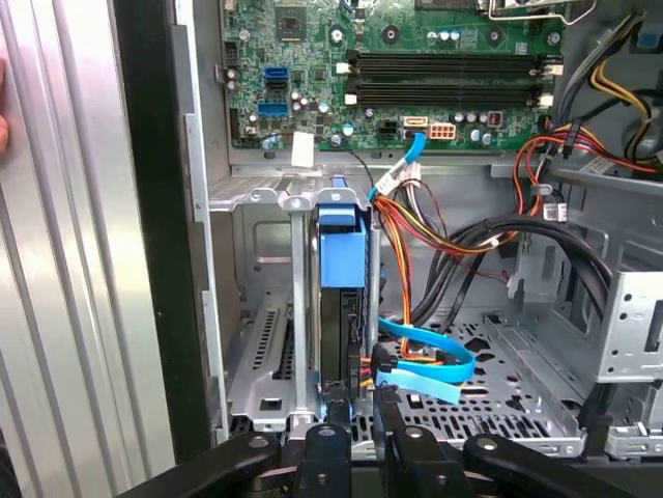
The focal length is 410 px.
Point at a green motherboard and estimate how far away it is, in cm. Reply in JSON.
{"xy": [363, 75], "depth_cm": 29.7}
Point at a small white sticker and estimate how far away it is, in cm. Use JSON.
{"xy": [303, 140], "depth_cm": 27.0}
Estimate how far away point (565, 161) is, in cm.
30.0
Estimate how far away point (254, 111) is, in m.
0.309
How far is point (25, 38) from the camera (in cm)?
30.8
